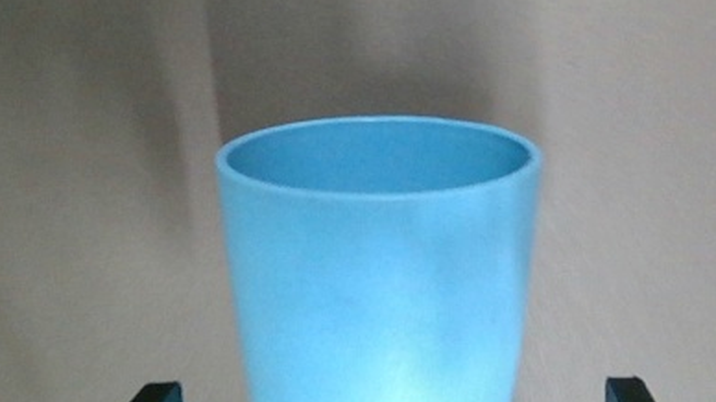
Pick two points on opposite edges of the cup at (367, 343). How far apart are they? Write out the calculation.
Real size ≈ 6.6 cm
Endpoints: (240, 343), (521, 343)
Size in the image = 521 − 240 = 281 px
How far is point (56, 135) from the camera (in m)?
0.198
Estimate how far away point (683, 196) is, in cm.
21.6
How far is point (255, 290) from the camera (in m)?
0.149
